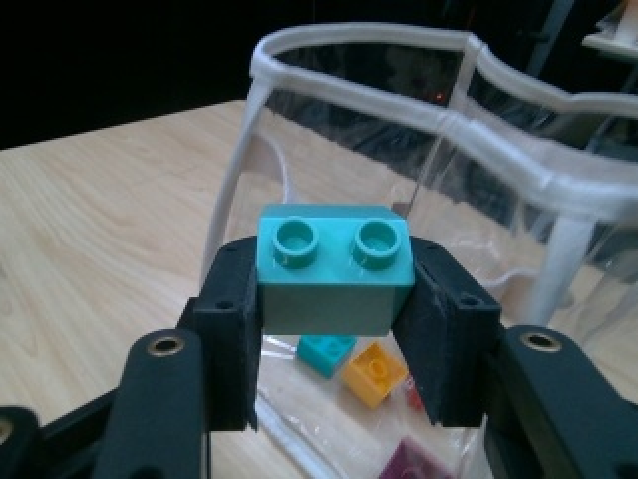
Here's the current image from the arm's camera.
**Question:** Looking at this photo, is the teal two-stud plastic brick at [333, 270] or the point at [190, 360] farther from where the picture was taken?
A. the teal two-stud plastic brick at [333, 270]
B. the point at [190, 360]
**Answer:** A. the teal two-stud plastic brick at [333, 270]

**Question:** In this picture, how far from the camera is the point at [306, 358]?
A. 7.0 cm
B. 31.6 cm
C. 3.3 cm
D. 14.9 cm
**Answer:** B. 31.6 cm

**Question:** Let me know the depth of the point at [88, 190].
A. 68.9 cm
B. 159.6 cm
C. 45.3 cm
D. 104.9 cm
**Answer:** C. 45.3 cm

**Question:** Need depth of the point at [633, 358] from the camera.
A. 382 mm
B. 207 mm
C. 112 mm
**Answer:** A. 382 mm

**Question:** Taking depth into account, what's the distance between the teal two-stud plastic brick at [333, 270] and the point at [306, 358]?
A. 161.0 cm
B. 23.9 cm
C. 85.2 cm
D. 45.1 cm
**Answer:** B. 23.9 cm

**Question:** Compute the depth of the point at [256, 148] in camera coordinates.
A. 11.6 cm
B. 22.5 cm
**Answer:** B. 22.5 cm

